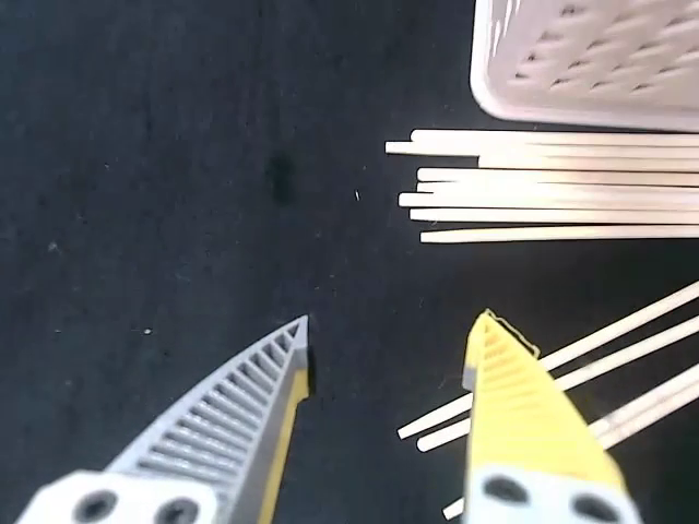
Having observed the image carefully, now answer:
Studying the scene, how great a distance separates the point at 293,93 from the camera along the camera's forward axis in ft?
0.763

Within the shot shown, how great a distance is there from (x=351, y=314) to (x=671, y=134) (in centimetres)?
16.5

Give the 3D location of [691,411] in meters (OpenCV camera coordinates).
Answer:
(0.153, 0.067, 0.213)

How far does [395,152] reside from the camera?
228 mm

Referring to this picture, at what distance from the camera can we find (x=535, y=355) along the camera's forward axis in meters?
0.218

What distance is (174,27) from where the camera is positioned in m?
0.238

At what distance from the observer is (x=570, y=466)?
8.0cm

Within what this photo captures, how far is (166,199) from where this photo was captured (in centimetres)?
23.0

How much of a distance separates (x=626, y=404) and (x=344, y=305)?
129 mm

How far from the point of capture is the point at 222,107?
23.3 centimetres

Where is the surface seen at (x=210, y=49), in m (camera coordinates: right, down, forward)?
(-0.060, -0.098, 0.236)

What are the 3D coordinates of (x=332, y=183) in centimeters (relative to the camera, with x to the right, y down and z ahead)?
(-0.2, -3.3, 22.8)

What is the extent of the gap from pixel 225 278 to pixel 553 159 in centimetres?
15.7

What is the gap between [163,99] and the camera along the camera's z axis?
0.770 feet

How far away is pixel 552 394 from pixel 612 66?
136 millimetres

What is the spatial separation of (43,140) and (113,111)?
36 millimetres

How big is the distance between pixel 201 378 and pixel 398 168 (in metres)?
0.130

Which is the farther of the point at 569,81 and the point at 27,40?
the point at 27,40

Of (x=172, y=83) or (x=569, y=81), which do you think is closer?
(x=569, y=81)

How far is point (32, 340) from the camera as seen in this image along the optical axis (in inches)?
8.98
